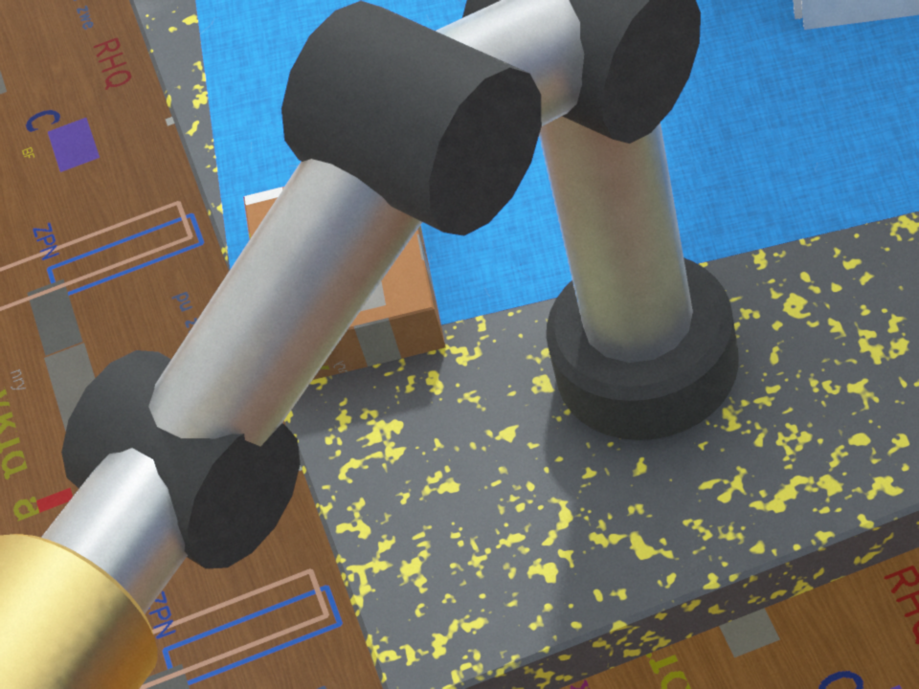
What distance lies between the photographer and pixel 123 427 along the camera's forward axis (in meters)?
0.85

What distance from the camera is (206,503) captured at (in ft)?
2.73

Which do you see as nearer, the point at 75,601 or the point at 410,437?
the point at 75,601

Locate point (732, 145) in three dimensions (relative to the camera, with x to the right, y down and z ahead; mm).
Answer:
(119, -86, 1065)

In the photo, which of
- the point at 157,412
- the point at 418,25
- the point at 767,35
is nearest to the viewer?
the point at 418,25

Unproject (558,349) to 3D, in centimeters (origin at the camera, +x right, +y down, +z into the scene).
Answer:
(3.9, 0.2, 97.1)

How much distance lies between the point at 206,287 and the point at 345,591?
1.016 ft

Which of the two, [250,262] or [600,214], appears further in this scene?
[600,214]

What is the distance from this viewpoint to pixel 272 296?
80.3 cm

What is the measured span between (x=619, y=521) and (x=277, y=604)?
77.0 cm

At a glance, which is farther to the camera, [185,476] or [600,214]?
[600,214]

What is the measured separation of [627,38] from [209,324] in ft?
0.56

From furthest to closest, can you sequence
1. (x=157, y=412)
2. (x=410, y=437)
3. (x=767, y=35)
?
(x=767, y=35) → (x=410, y=437) → (x=157, y=412)

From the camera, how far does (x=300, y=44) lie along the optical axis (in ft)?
3.78

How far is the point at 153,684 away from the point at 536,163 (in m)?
0.71

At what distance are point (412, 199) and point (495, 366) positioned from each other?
26.1 centimetres

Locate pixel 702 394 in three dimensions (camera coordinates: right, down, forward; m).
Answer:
(0.095, 0.020, 0.963)

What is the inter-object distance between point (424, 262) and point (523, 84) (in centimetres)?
25.6

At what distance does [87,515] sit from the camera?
32.38 inches

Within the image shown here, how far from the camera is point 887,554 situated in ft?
3.14

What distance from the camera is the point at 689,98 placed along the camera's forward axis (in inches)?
42.77

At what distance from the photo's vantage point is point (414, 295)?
1.01 meters

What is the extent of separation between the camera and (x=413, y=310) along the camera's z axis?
39.57 inches
